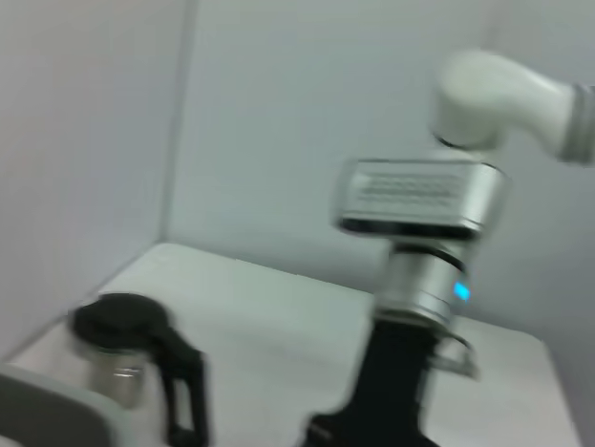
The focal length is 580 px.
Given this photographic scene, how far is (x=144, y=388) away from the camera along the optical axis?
0.51m

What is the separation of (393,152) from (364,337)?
0.26m

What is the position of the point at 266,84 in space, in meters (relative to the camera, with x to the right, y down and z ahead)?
(-0.042, -0.191, 0.801)

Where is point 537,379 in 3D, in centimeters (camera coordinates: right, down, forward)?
(30.0, 19.6, 73.8)

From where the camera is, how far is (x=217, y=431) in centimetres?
54.7

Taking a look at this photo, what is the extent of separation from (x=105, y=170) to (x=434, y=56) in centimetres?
43.5

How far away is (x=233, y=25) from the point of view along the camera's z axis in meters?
0.78

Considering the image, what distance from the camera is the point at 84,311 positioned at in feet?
1.58

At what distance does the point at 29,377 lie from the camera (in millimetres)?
286

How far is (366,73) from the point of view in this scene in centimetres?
77.5

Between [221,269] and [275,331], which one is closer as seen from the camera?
[275,331]

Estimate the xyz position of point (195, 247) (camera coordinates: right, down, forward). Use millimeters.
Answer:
(-160, 38, 910)

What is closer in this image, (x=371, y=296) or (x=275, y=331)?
(x=275, y=331)

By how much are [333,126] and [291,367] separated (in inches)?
13.26

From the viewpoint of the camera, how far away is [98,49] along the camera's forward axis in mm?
624

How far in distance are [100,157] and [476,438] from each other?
0.52 m

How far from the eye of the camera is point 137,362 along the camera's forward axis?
463 millimetres

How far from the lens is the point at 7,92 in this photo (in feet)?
1.61

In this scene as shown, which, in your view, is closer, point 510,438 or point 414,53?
point 510,438

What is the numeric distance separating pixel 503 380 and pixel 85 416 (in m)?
0.57

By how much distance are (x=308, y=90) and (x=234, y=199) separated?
7.76 inches

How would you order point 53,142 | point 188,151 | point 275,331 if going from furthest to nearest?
point 188,151 > point 275,331 > point 53,142

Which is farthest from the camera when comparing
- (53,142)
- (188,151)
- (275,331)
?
(188,151)
